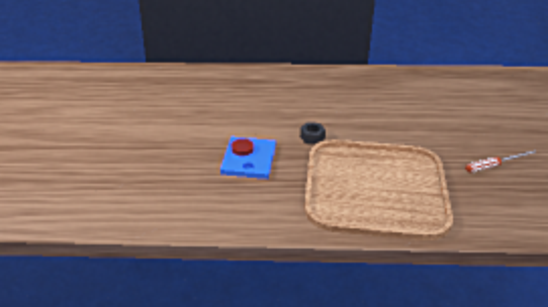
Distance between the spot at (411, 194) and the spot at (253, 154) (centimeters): 26.1 centimeters
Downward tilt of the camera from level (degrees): 37°
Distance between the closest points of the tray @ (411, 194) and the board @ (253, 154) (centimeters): 6.1 centimeters
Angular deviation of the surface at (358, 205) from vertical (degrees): 90°
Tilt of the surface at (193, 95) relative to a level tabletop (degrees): 0°
